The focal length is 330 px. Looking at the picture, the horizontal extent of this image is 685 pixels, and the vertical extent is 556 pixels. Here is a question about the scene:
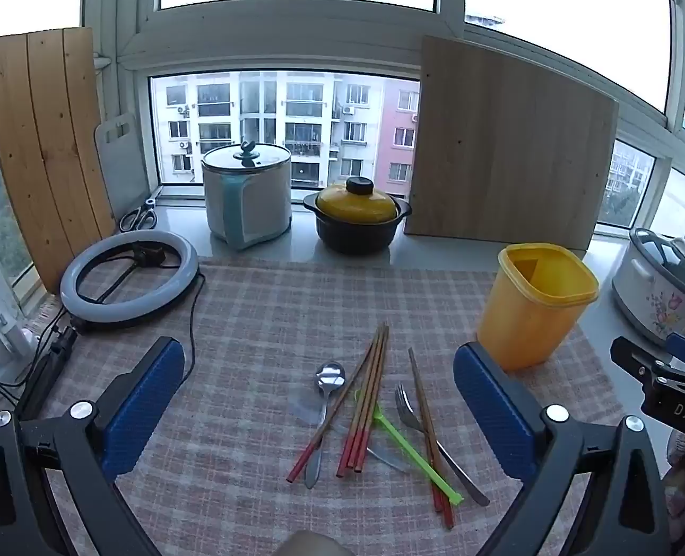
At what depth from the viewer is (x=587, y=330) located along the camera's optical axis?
0.472 metres

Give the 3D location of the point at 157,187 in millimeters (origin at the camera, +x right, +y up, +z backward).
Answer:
(-471, 225, -715)

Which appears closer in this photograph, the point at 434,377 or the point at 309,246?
the point at 434,377

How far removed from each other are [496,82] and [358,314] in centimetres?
52.6

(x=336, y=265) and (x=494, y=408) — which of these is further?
(x=336, y=265)

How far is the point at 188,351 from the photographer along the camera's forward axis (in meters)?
0.382

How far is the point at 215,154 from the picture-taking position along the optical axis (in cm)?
56.1

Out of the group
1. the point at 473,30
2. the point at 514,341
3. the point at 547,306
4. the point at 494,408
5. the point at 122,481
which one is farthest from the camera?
the point at 473,30

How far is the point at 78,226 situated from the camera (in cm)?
45.4

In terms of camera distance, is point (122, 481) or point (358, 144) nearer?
point (122, 481)

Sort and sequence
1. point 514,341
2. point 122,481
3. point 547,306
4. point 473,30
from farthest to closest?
point 473,30, point 514,341, point 547,306, point 122,481

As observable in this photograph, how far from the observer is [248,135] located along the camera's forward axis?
68.1 centimetres

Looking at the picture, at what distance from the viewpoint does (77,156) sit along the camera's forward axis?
0.415m

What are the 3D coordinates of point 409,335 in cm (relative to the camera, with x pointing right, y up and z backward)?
(9.4, -8.1, -44.9)

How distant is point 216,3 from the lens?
438 mm

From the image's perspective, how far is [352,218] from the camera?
550 millimetres

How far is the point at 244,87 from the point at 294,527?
2.536ft

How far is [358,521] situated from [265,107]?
75.2cm

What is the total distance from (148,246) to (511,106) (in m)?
0.770

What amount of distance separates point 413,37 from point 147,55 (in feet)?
1.817

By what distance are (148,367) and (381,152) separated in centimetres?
73.0

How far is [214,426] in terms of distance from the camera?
308 mm

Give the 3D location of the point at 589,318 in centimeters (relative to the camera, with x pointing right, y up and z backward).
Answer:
(48.1, -9.0, -49.8)
